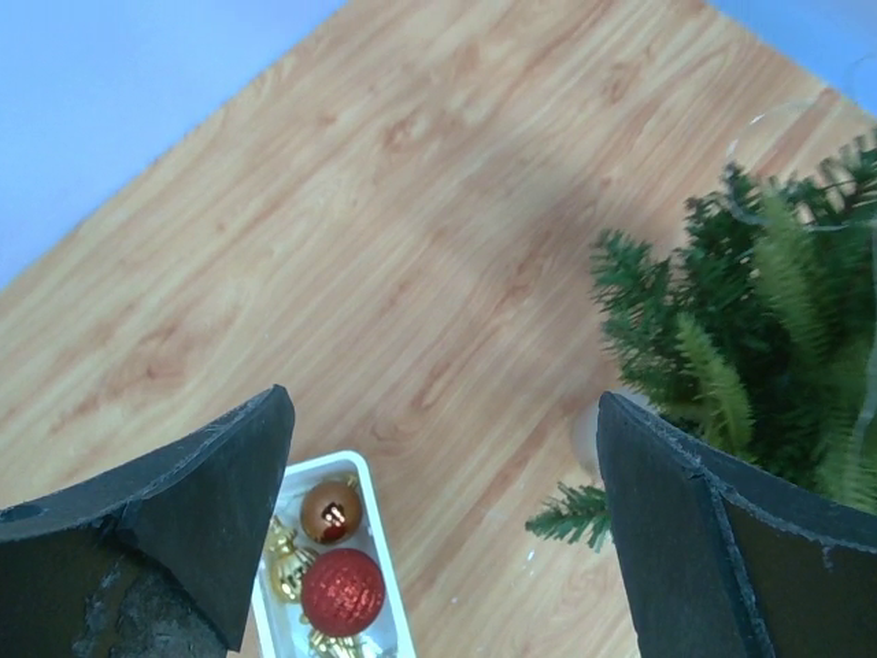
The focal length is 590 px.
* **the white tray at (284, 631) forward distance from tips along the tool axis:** 2cm
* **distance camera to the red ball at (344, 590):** 39cm
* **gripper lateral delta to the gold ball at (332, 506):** left by 8cm
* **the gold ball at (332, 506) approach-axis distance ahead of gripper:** 10cm
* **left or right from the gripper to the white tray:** left
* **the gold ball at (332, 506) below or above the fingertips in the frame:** below
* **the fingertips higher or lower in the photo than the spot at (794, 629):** higher
